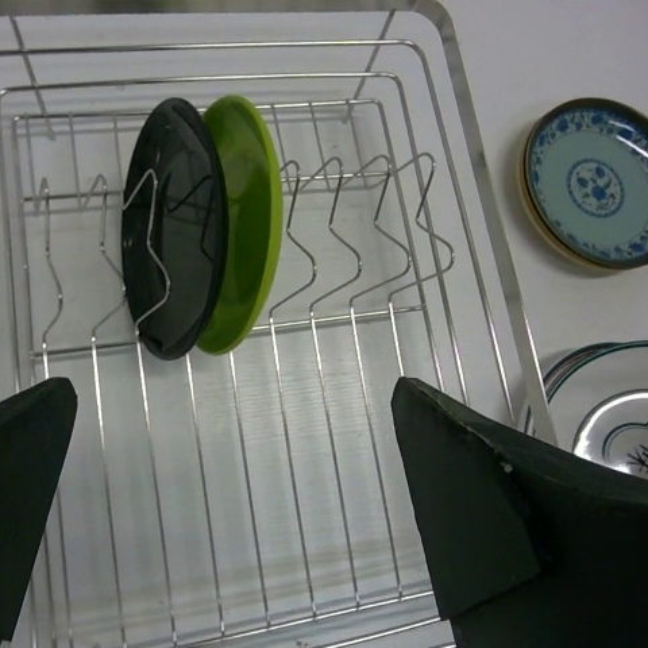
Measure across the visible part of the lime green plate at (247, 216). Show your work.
Real span ≈ 12.5 cm
Opposite edges: (238, 344), (245, 98)
Span in pixels = √((245 - 238)² + (344 - 98)²) = 246 px
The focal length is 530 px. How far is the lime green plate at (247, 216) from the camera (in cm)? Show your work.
Distance from the camera = focal length · real span / span in pixels = 530 · 12.5 / 246 = 26.9 cm
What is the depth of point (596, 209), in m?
0.423
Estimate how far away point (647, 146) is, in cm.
43.7
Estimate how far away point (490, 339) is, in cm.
36.1
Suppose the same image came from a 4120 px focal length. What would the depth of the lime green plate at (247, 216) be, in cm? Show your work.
Distance from the camera = focal length · real span / span in pixels = 4120 · 12.5 / 246 = 209.3 cm
